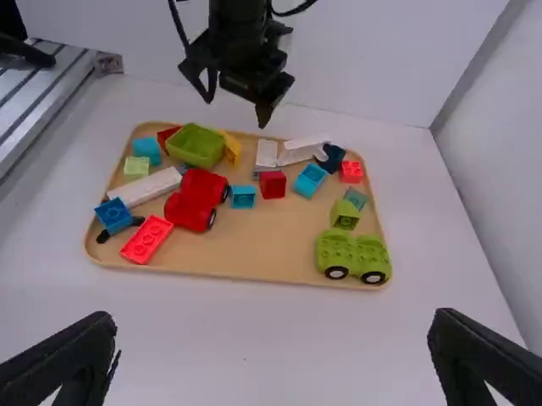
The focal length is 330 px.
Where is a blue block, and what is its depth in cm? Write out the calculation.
Location: (113, 215)
Edges: (106, 201), (122, 229)
Apparent size = √((122 − 106)² + (229 − 201)²) = 32 px
Actual size ≈ 3.7 cm
Depth = focal length × actual size ÷ apparent size = 330 × 3.7 ÷ 32 = 38.2 cm
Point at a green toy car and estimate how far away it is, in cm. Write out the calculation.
Location: (360, 257)
Edges: (316, 251), (389, 262)
Apparent size = √((389 − 316)² + (262 − 251)²) = 74 px
Actual size ≈ 9.6 cm
Depth = focal length × actual size ÷ apparent size = 330 × 9.6 ÷ 74 = 42.8 cm
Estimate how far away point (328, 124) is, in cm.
64.5
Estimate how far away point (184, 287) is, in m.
0.379
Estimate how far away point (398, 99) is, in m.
0.655
